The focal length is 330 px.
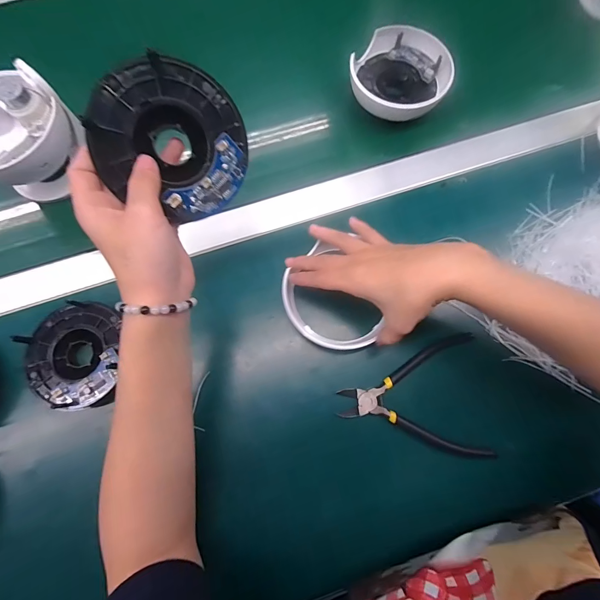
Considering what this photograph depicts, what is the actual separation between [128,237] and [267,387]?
0.194m

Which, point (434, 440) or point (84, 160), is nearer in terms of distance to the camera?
point (84, 160)

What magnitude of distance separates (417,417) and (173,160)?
34.2 cm

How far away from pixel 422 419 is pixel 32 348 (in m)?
0.405

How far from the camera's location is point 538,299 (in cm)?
22.8

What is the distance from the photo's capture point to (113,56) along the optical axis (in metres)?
0.596

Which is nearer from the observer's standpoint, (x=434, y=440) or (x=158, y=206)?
(x=158, y=206)

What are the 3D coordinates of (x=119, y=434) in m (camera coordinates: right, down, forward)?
(-0.126, 0.094, 0.227)

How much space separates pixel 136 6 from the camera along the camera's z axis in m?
0.588

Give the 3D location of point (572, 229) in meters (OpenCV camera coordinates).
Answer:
(0.303, -0.078, 0.362)

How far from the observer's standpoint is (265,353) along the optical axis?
0.338 m

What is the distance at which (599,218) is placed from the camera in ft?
1.199

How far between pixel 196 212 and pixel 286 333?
0.518 ft

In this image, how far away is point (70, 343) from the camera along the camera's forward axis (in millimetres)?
324

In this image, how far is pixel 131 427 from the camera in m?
0.228

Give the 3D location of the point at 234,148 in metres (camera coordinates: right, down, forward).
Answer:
(-0.047, -0.109, 0.233)

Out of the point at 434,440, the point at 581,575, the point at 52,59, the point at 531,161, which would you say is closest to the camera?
the point at 581,575

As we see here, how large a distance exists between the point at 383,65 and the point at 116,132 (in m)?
0.347

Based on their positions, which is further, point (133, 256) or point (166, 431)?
point (166, 431)

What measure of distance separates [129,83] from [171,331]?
165mm

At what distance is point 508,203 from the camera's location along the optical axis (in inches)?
14.79

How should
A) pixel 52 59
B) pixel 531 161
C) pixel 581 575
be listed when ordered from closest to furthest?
pixel 581 575 → pixel 531 161 → pixel 52 59

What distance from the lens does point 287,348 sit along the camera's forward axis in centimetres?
33.9
